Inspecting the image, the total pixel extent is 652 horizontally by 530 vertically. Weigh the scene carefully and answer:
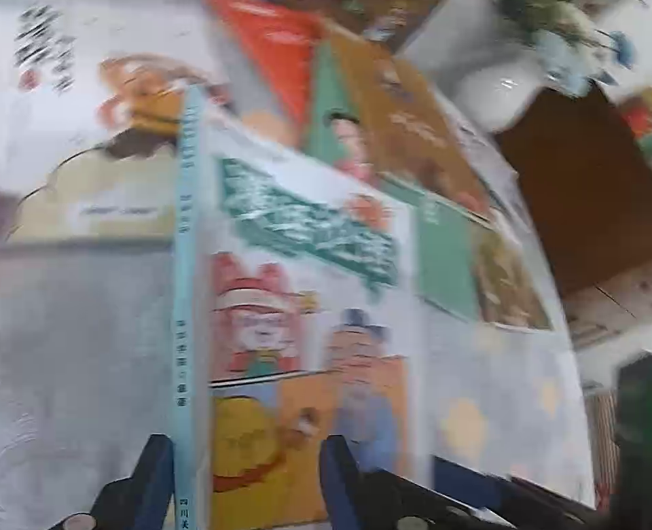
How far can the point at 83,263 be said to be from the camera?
5.69 inches

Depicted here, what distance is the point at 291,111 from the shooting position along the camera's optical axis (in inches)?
10.76

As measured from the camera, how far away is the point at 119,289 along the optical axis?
0.492 ft

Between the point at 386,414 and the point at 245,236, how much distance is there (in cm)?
11.3

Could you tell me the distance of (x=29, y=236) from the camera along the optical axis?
0.131 meters

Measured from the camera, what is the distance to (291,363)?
17.5cm

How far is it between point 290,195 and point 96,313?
0.373 ft

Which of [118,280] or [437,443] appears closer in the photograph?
[118,280]

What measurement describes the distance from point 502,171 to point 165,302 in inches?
20.61

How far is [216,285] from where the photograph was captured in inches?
6.45

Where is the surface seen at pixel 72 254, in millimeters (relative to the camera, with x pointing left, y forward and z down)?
(98, 143, -7)

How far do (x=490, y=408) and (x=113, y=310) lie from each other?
271 millimetres

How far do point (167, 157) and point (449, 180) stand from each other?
24.7cm

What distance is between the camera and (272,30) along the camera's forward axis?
0.333 meters

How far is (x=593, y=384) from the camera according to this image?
1.500m

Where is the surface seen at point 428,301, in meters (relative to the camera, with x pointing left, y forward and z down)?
(-0.070, 0.279, 0.023)

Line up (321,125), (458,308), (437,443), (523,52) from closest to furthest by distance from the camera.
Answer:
(437,443) → (321,125) → (458,308) → (523,52)

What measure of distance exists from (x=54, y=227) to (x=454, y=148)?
0.366 m

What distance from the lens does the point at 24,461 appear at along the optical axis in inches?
3.90

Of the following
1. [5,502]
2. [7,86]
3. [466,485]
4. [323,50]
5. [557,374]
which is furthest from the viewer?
[557,374]

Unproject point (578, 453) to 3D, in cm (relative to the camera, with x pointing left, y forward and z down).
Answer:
(-32.4, 40.7, 20.6)

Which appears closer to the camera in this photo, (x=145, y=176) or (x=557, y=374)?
(x=145, y=176)

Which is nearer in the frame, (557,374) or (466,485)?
(466,485)
